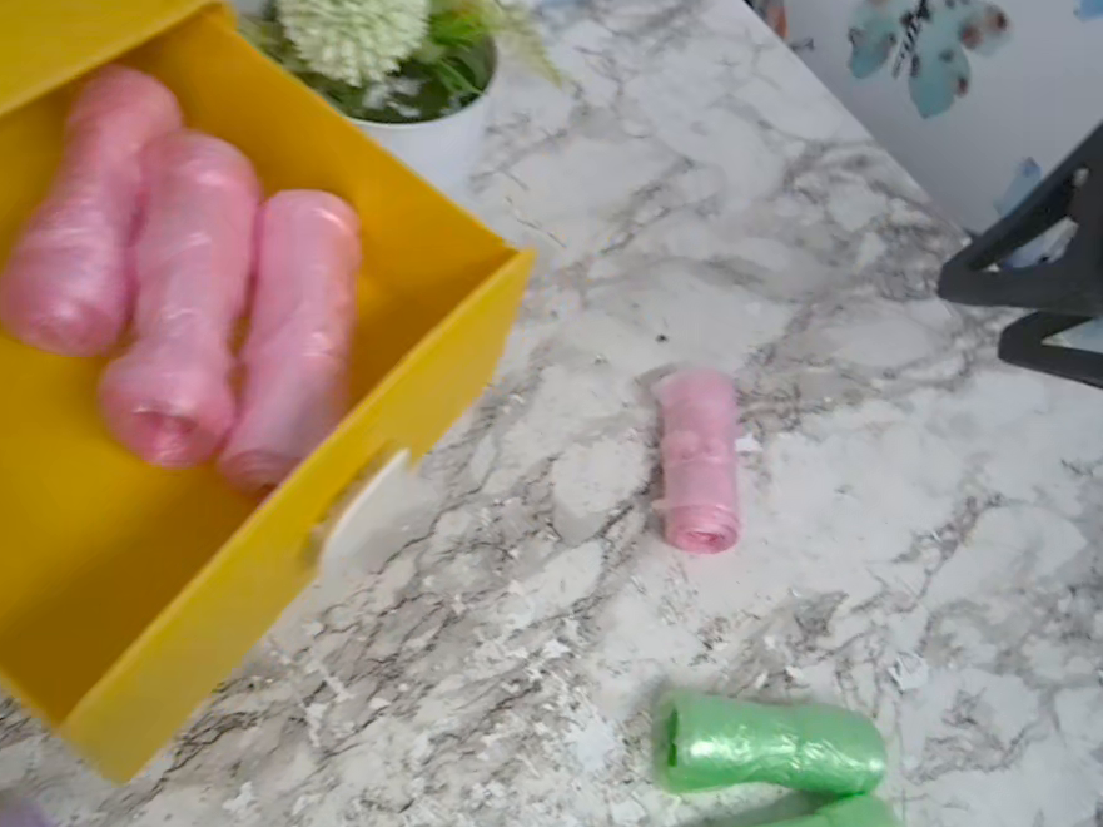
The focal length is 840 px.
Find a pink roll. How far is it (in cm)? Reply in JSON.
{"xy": [64, 296], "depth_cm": 25.8}
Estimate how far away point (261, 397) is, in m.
0.26
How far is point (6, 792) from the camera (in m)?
0.36
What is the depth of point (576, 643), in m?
0.44
